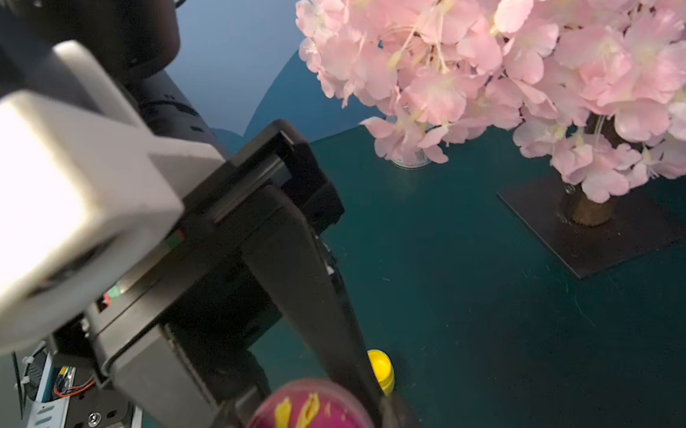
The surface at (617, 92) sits 21.2 cm from the camera.
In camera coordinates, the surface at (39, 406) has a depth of 42.8 cm.
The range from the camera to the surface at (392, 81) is 21.4 cm.
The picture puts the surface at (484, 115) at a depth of 24.1 cm.
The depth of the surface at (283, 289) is 12.3 cm.
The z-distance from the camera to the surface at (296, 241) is 12.6 cm.
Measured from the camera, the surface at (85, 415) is 41.0 cm away.
